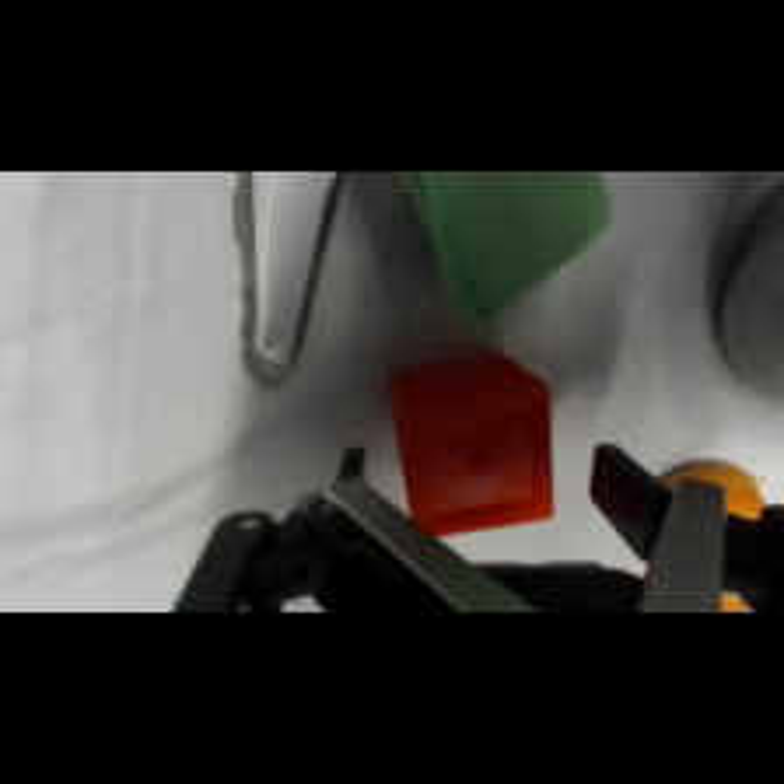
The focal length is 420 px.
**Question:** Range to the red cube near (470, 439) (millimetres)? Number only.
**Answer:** 156

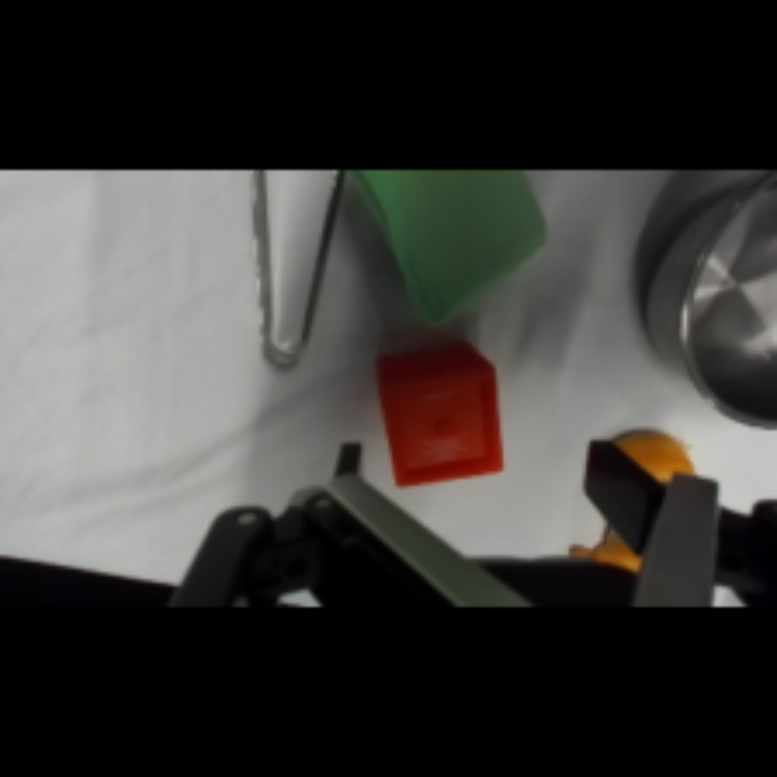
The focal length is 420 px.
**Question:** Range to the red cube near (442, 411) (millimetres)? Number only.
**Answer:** 204

